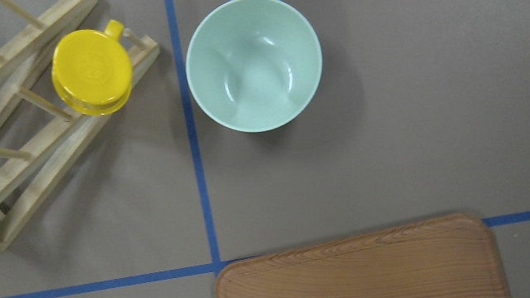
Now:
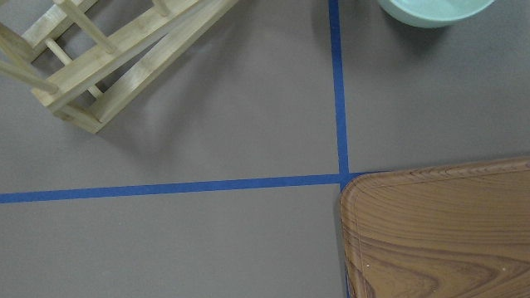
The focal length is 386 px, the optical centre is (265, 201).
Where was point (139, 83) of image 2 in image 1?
[31, 205]
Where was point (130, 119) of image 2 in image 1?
[32, 234]
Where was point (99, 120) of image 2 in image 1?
[3, 241]
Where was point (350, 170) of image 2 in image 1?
[222, 259]
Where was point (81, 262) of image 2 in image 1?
out of view
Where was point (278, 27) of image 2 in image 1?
[144, 138]
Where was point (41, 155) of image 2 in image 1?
out of view
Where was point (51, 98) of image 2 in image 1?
out of view
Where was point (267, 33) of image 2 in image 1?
[136, 145]
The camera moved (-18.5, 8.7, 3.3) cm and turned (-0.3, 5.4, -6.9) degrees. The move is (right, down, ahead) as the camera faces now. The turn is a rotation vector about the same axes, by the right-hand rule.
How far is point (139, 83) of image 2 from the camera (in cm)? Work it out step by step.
In image 1: (31, 205)
Lens distortion: small
With the camera's turn undone = (31, 205) rotated by (0.3, -5.4, 6.9) degrees = (-20, 171)
Disparity in x = -20 − 139 = -159 px
Pixels from centre = -20 − 265 = -285 px
Depth = (focal length × move right − pixels from centre × move ahead) ÷ disparity = (386 × (-18.5) − (-285) × 3.3) ÷ (-159) = (-7141 − (-940.5)) ÷ (-159) = -6200.5 ÷ (-159) = 39.0 cm
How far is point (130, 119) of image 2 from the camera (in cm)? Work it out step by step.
In image 1: (32, 234)
Lens distortion: small
With the camera's turn undone = (32, 234) rotated by (0.3, -5.4, 6.9) degrees = (-23, 202)
Disparity in x = -23 − 130 = -153 px
Pixels from centre = -23 − 265 = -288 px
Depth = (focal length × move right − pixels from centre × move ahead) ÷ disparity = (386 × (-18.5) − (-288) × 3.3) ÷ (-153) = (-7141 − (-950.4)) ÷ (-153) = -6190.6 ÷ (-153) = 40.5 cm
